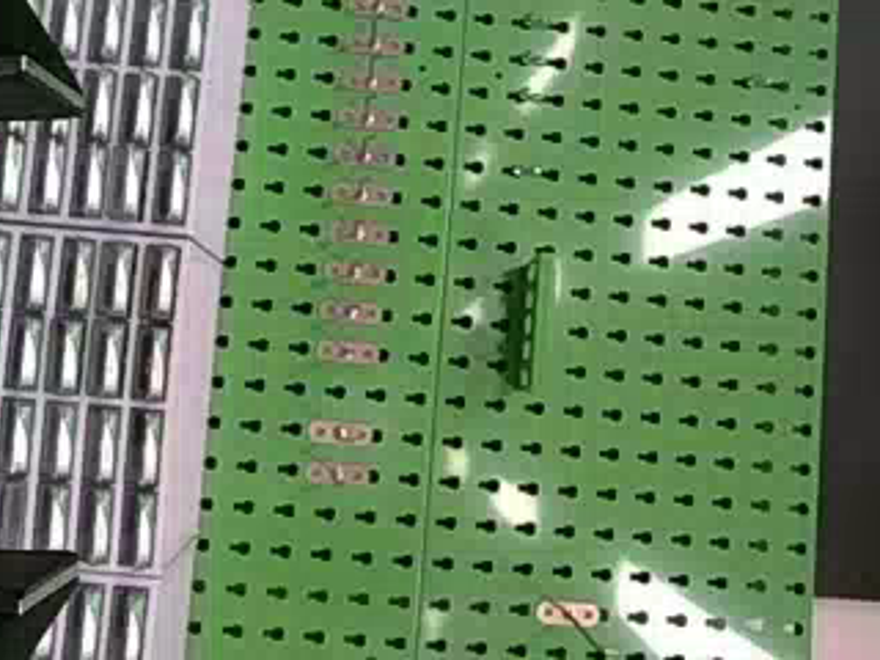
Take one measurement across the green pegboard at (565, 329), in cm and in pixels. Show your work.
True span ≈ 76.3 cm
Opposite edges: (225, 316), (821, 340)
Apparent span = sqrt((821 - 225)^2 + (340 - 316)^2) = 596 px
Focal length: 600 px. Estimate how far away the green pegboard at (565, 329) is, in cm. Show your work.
Depth = focal length * true span / apparent span = 600 * 76.3 / 596 = 76.8 cm
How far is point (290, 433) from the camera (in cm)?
73.6
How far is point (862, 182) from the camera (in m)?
0.842
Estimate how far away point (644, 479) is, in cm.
74.2
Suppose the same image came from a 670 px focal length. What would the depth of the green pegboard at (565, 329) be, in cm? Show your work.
Depth = focal length * true span / apparent span = 670 * 76.3 / 596 = 85.8 cm
